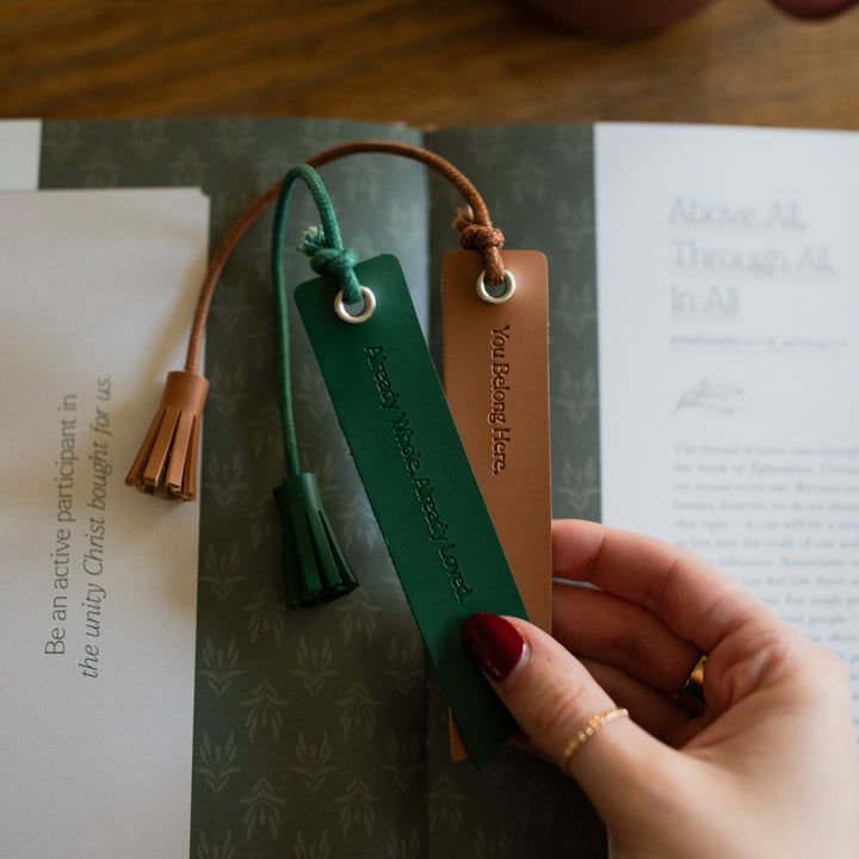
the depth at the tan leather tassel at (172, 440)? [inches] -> Approx. 11 inches
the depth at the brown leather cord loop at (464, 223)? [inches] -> Approx. 10 inches
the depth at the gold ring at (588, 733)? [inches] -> Approx. 9 inches
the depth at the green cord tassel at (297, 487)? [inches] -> Approx. 11 inches
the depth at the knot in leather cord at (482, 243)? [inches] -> Approx. 10 inches
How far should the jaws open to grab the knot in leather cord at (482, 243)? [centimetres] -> Approx. 1 centimetre
